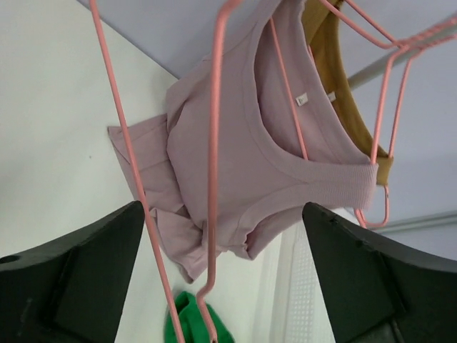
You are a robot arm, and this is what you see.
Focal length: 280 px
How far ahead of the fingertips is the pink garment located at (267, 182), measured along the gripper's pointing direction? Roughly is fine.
14 cm in the pointing direction.
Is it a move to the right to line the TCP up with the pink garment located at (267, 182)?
Yes
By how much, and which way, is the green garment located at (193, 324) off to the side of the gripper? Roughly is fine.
My estimate is 6 cm left.
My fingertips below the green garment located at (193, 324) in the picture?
No.
